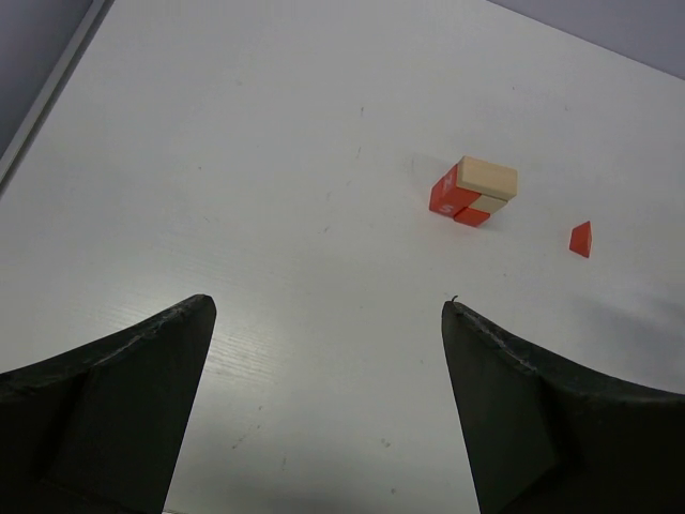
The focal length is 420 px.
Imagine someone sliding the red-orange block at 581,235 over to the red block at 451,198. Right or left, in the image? Left
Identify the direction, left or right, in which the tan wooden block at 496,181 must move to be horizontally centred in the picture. Left
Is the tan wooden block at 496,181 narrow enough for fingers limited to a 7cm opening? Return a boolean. True
